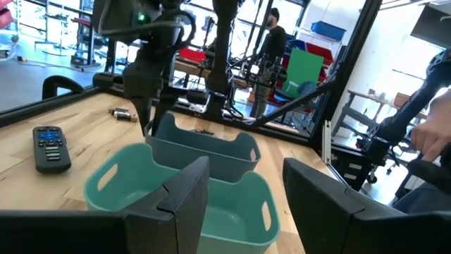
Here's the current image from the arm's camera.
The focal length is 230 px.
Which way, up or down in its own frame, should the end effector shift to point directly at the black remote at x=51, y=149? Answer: Go down.
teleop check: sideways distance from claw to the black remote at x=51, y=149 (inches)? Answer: From here, 11.0 in to the left.
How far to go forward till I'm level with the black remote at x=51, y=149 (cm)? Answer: Approximately 21.5 cm.
